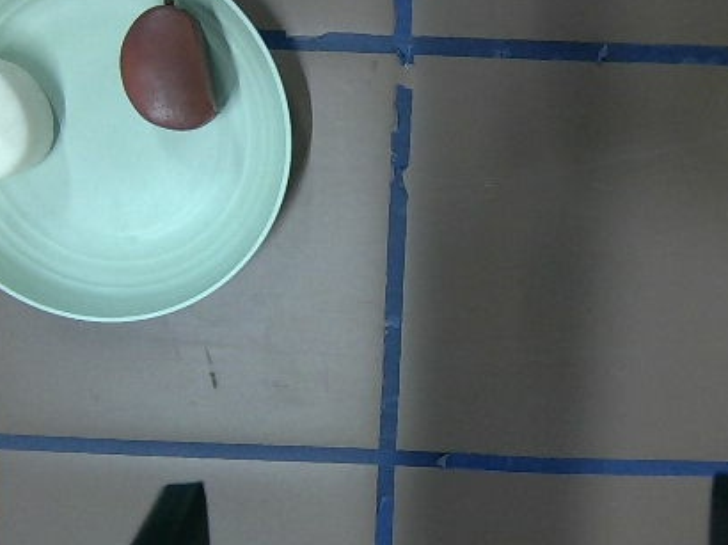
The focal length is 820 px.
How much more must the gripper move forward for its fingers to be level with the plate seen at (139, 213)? 0.299 m along the approach axis.
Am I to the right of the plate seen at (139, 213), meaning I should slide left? yes
